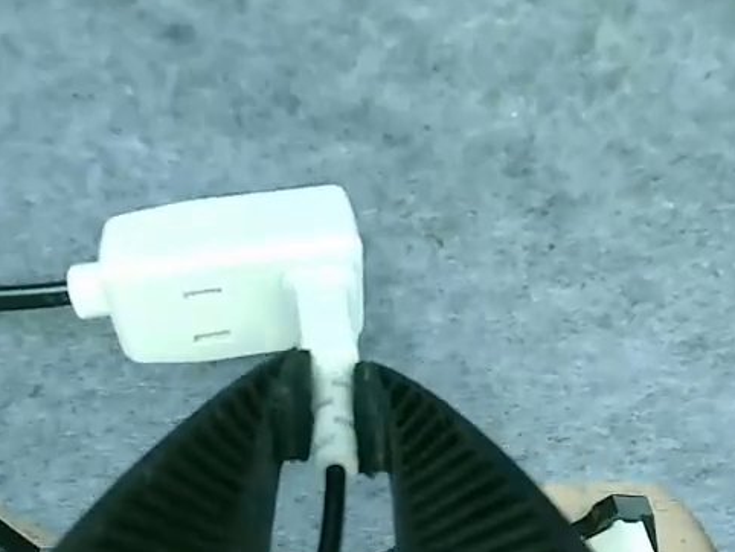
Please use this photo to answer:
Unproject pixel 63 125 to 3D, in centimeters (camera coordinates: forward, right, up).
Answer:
(12.0, -5.3, 2.6)

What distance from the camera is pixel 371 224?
5.51 inches

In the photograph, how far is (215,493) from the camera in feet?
0.305

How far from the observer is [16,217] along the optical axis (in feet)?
0.433

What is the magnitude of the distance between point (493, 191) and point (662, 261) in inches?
1.87

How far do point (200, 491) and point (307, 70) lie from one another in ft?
0.224

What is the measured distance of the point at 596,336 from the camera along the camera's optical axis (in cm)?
17.1

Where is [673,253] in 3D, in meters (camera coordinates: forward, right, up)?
(0.153, 0.069, 0.005)

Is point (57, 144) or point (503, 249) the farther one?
point (503, 249)

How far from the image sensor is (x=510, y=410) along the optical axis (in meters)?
0.189

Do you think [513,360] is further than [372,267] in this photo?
Yes

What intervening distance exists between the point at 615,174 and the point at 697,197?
0.021 meters

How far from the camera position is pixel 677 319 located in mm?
170

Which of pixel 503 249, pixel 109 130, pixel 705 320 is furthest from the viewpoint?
pixel 705 320

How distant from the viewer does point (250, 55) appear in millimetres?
113

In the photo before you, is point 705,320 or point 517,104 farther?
point 705,320

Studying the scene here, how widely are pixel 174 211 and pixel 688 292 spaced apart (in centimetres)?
11.9

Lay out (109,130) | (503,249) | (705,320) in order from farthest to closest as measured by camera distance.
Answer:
1. (705,320)
2. (503,249)
3. (109,130)

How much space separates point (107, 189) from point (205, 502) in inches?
2.57

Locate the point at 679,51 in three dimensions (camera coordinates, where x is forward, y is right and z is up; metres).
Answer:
(0.119, 0.054, 0.039)

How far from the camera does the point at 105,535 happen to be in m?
0.084

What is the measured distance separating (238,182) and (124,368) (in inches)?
2.42

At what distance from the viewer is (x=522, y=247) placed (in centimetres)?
14.8
